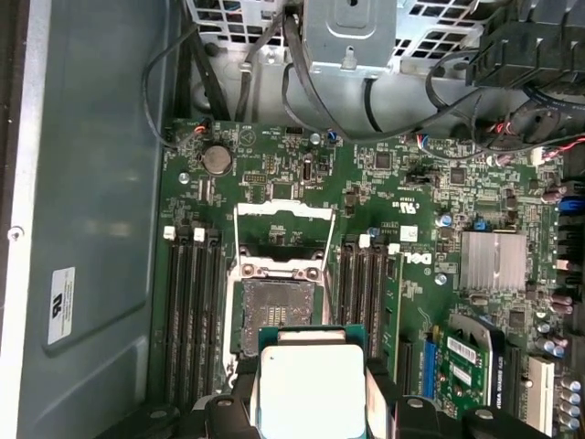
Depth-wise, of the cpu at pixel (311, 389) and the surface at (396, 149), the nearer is the cpu at pixel (311, 389).
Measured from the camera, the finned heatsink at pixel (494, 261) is 10 inches away.
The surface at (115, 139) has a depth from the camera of 8 inches.
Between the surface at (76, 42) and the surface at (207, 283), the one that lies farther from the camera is the surface at (207, 283).
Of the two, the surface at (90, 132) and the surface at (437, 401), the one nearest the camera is the surface at (90, 132).
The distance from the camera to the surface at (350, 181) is 11 inches.
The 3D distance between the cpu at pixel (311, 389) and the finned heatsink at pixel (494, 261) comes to 7 inches.
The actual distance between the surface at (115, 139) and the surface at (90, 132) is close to 1 inch.
